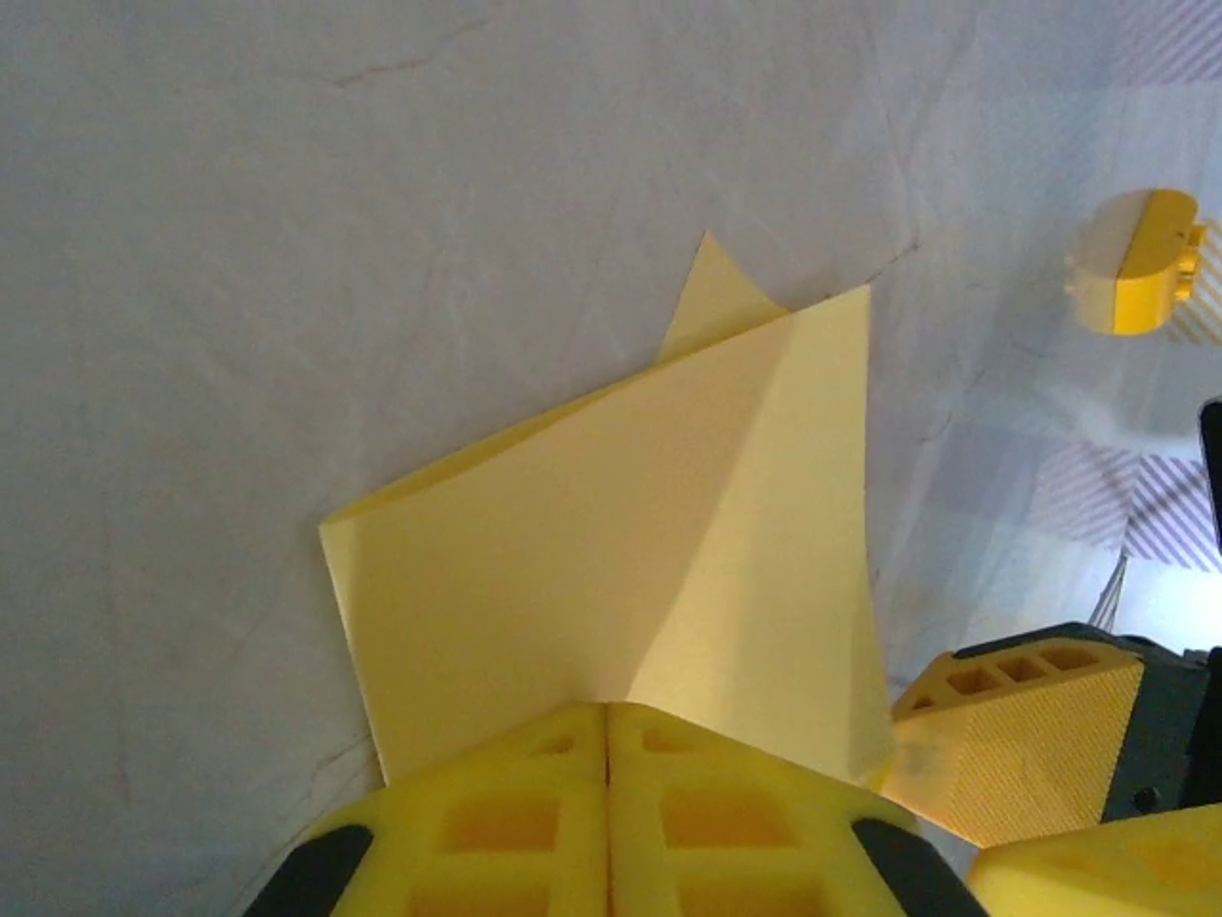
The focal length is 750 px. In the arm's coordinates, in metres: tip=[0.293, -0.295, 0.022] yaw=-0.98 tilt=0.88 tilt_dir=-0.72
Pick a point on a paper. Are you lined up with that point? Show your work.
Paper: pixel (652, 545)
Spot straight below the gripper: (583, 733)
Offset right in the picture ~ 0.010 m
Offset up in the picture ~ 0.024 m
Picture right, in the arm's axes = (cos(yaw), sin(yaw)) = (cos(-0.98), sin(-0.98)) = (0.557, -0.830)
Picture up, in the arm's axes = (-sin(yaw), cos(yaw)) = (0.830, 0.557)
Move = offset right * picture right + offset up * picture up = 0.010 * (0.557, -0.830) + 0.024 * (0.830, 0.557) = (0.025, 0.005) m
Target = tip + move = (0.293, -0.295) + (0.025, 0.005) = (0.318, -0.290) m
Length of the move = sqrt(0.025**2 + 0.005**2) = 0.025 m
Lined up (within 0.02 m)? 0.025 >= 0.02, so no
